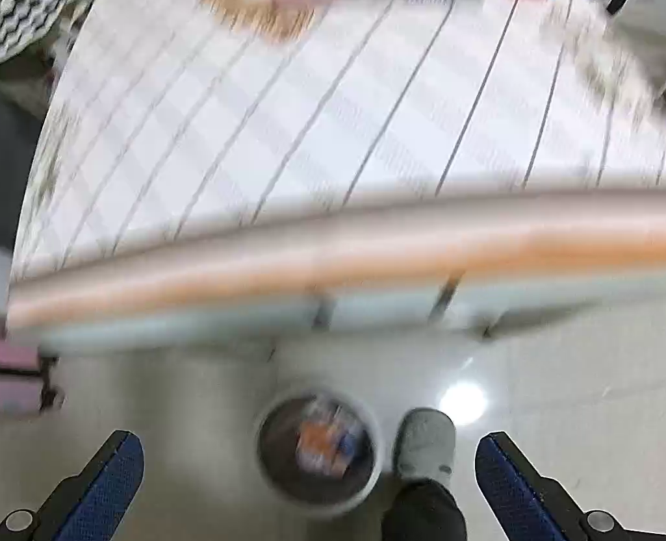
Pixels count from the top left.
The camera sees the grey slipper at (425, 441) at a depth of 74.6 cm.
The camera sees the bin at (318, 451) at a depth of 73.8 cm.
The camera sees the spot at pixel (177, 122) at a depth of 29.8 cm.
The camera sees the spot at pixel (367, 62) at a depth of 29.2 cm.
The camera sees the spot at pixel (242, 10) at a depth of 33.3 cm.
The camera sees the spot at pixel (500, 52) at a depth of 28.6 cm.
